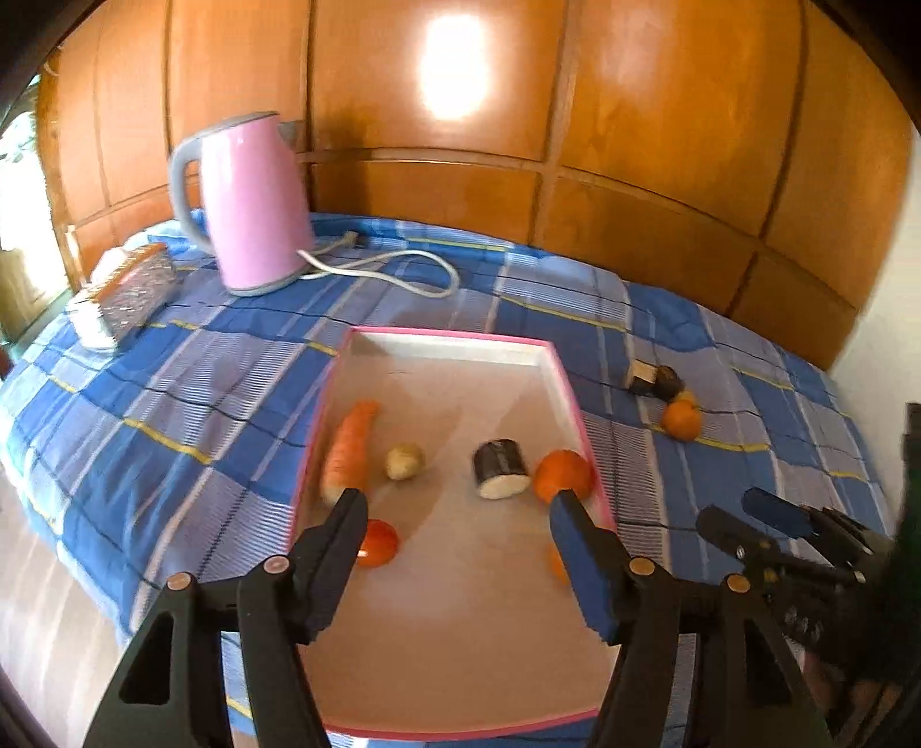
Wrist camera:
What is the distance between the camera and the pink kettle near (254, 201)?
Looks like 32.3 cm.

Not the pixel distance, the real one: how far is the small potato near (407, 458) from the bedsheet near (155, 461)?
I'd say 22.5 cm.

What's the minimum gripper opening that fits around the small potato near (407, 458)?
I'd put it at 2.6 cm.

